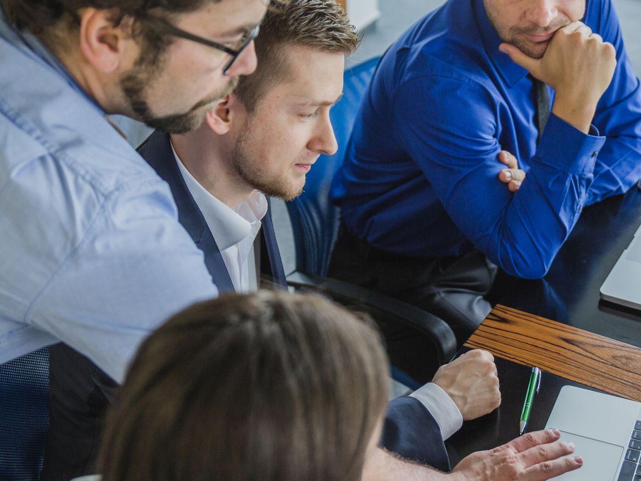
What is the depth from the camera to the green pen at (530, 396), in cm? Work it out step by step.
Edges: (537, 367), (522, 434)
Real span across the line of sight ≈ 10.4 cm
Span in pixels = √((537 − 522)² + (434 − 367)²) = 69 px
Focal length ≈ 870 px
Distance from the camera = focal length × real span ÷ span in pixels = 870 × 10.4 ÷ 69 = 131.1 cm
